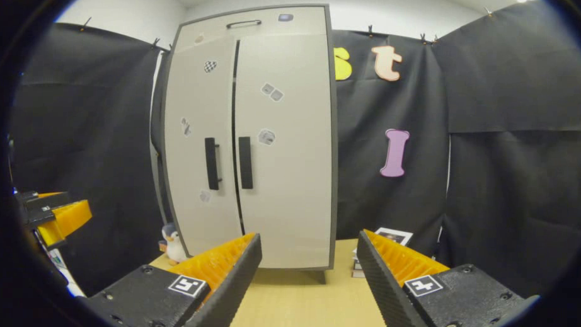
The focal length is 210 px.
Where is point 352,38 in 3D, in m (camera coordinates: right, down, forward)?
(0.384, -0.912, 1.020)

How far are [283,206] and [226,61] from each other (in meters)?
0.496

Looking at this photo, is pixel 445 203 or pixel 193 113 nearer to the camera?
pixel 193 113

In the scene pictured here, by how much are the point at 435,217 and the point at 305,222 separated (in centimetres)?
94.8

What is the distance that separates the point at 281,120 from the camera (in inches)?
19.58

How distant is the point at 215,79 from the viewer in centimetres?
50.2

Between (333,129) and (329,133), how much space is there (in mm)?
16

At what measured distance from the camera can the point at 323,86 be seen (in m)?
0.487

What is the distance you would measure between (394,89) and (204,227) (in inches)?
47.68

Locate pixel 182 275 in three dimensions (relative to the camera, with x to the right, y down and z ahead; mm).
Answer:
(-54, 62, 73)

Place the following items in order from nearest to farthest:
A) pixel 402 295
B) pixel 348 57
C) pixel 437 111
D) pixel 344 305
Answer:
pixel 402 295, pixel 344 305, pixel 437 111, pixel 348 57

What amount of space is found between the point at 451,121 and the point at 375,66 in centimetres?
59.5

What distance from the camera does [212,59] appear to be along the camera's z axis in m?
0.500

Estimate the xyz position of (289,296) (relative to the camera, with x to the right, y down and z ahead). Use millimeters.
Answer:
(-15, 517, 549)

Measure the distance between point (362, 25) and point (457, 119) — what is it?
95.4cm

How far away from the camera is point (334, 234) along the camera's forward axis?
54.6cm

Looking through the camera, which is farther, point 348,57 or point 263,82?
point 348,57

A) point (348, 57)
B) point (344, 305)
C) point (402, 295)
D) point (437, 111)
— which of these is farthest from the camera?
point (348, 57)

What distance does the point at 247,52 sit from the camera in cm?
48.5

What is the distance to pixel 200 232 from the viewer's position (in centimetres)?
56.7

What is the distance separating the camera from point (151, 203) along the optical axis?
42.42 inches

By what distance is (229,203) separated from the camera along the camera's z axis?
0.544 m

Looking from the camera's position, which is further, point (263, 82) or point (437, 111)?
point (437, 111)
